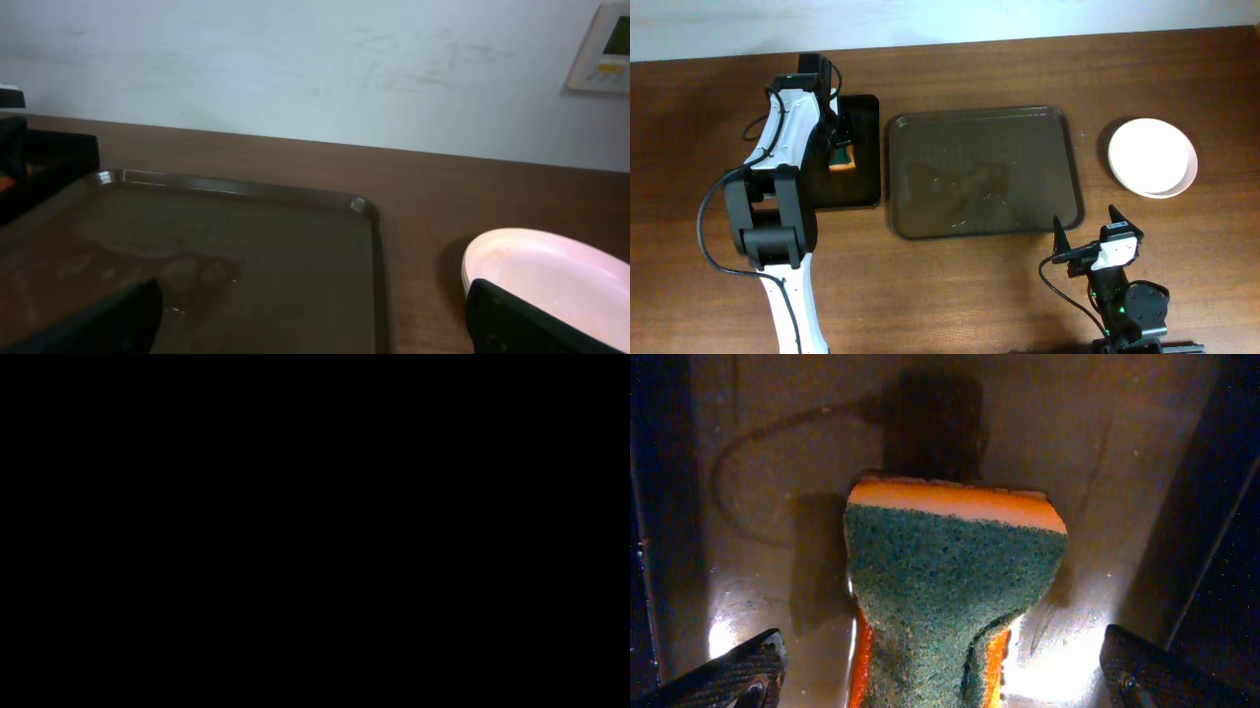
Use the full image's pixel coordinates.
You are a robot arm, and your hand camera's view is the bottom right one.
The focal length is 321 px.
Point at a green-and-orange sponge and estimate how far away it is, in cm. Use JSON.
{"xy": [955, 580], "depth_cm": 7.9}
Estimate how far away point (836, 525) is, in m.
0.097
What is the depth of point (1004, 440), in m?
0.093
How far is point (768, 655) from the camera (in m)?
0.086
